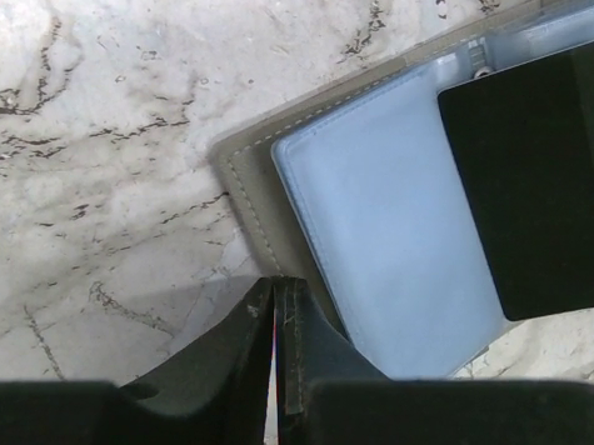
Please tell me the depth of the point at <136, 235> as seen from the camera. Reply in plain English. About 13.7 centimetres from the camera.
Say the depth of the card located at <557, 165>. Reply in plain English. 15.2 centimetres.
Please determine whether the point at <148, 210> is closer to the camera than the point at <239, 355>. no
